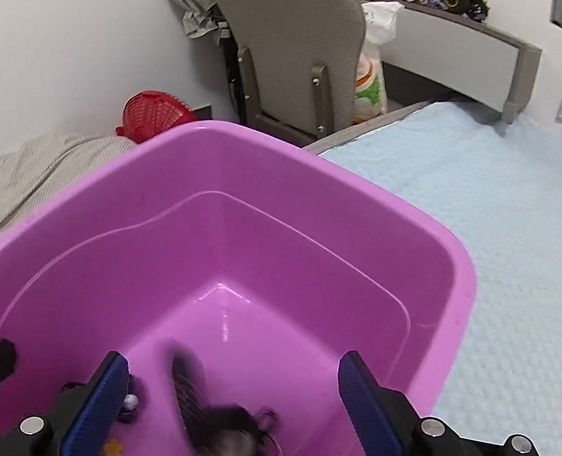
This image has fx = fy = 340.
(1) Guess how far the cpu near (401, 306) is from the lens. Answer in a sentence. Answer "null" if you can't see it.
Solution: null
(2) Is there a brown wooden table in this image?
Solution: no
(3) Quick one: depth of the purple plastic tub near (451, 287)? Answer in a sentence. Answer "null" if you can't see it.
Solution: The depth is 161 mm.
